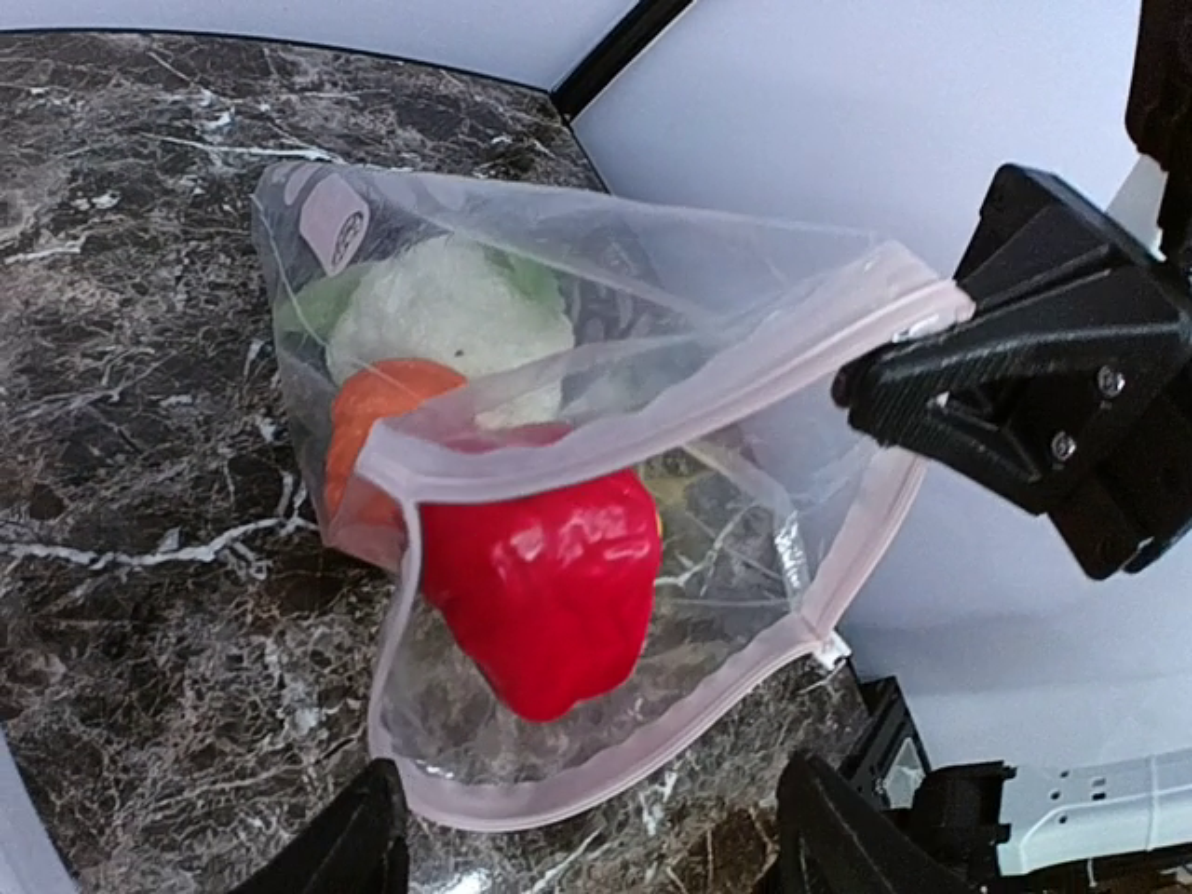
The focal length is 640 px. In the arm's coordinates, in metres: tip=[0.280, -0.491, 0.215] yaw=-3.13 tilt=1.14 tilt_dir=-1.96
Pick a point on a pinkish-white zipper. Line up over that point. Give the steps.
Pinkish-white zipper: at (559, 816)
Going straight down, the gripper lands at: (288, 783)
Error right in the image: about 0.039 m
Error up in the image: about -0.004 m
Image right, in the arm's axes = (cos(yaw), sin(yaw)) = (cos(-3.13), sin(-3.13)) = (-1.000, -0.012)
Image up, in the arm's axes = (-sin(yaw), cos(yaw)) = (0.012, -1.000)
Move = error right * image right + error up * image up = 0.039 * (-1.000, -0.012) + (-0.004) * (0.012, -1.000) = (-0.039, 0.004) m
New position = tip + move = (0.280, -0.491) + (-0.039, 0.004) = (0.241, -0.487) m
Length of the move = sqrt((-0.039)^2 + 0.004^2) = 0.039 m
Already lined up (within 0.02 m)? 0.039 >= 0.02, so no
